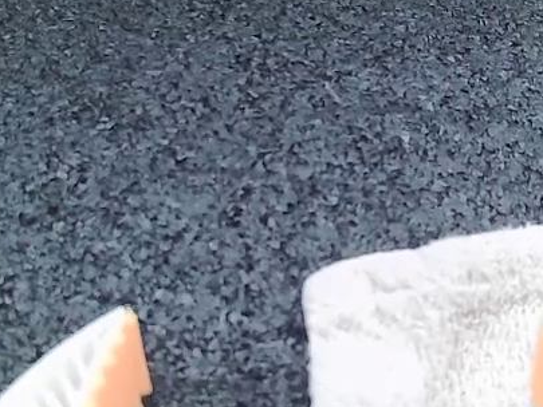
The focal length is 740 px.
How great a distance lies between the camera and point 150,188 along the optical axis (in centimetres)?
13.3

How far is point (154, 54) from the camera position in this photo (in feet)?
0.482

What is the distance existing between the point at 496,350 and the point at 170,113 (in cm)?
7.5

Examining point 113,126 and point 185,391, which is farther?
point 113,126

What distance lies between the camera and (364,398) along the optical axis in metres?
0.113

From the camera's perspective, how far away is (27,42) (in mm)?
147

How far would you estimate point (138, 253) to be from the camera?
0.127 meters

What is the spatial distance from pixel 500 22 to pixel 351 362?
8.8 centimetres

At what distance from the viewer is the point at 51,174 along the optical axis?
13.3 centimetres

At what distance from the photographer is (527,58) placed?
0.503 ft

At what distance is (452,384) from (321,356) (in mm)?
22

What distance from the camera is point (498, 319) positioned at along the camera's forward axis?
12.2 cm

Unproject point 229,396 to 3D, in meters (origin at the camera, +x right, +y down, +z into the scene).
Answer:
(-0.007, 0.031, 0.117)

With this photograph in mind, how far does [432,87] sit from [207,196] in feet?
0.169

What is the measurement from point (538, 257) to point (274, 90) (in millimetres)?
60

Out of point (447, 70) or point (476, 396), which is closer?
point (476, 396)

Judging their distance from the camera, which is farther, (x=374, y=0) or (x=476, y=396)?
(x=374, y=0)

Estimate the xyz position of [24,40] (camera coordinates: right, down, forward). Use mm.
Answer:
(-54, -35, 147)

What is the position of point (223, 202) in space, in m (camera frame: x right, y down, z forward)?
(-0.009, 0.000, 0.133)

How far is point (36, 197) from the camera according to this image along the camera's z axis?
0.430 ft

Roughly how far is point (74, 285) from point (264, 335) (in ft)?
0.113
